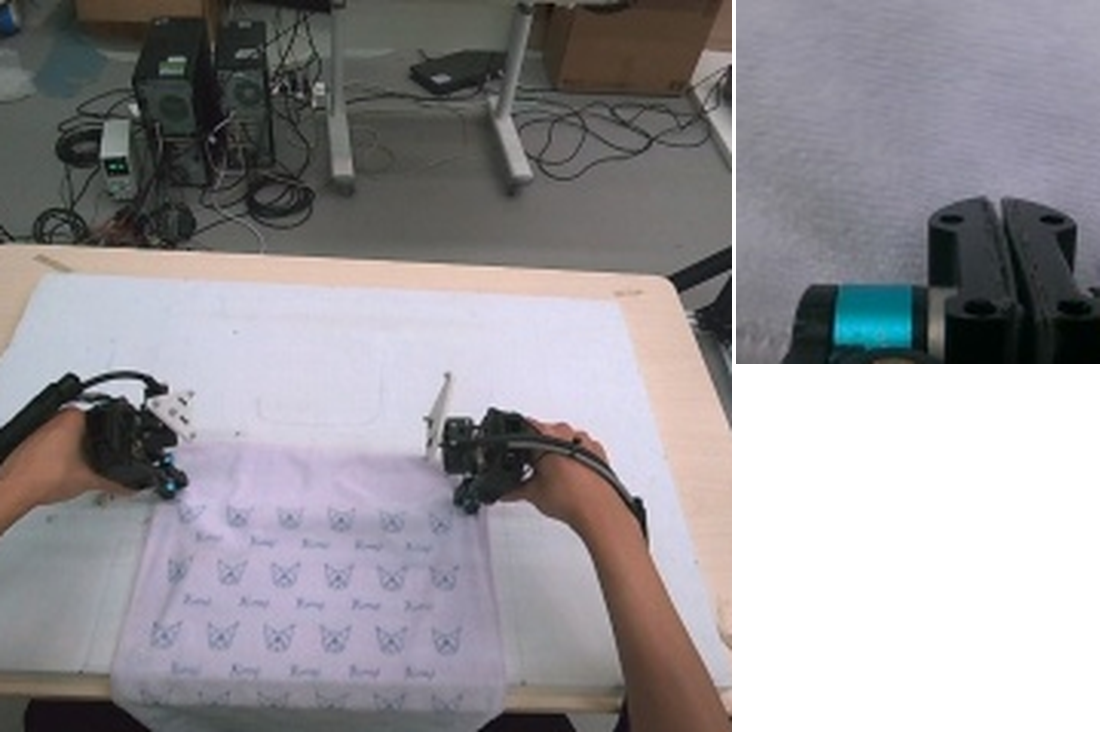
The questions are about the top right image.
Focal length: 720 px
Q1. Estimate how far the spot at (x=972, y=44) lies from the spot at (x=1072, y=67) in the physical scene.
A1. 1.6 cm

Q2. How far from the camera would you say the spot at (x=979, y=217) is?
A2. 9.6 cm

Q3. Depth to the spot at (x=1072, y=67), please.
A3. 11.4 cm

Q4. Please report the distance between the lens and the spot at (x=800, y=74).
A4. 11.4 cm

